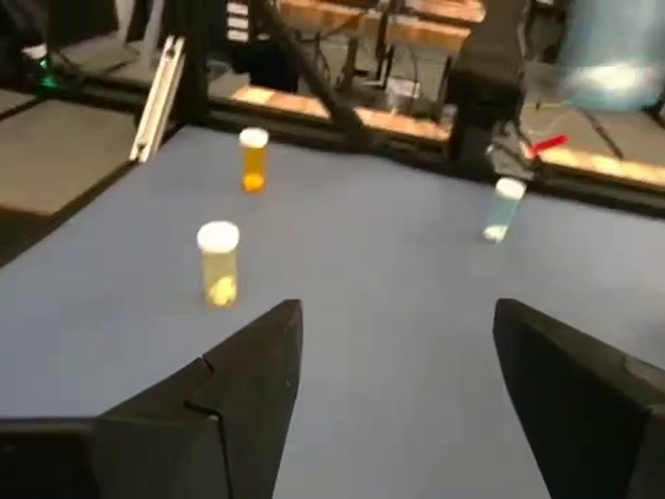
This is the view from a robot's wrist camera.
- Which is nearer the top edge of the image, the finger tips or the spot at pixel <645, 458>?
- the finger tips
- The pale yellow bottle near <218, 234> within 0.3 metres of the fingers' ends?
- yep
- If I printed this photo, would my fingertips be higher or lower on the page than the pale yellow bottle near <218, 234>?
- lower
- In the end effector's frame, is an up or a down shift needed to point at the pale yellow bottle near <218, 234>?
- down
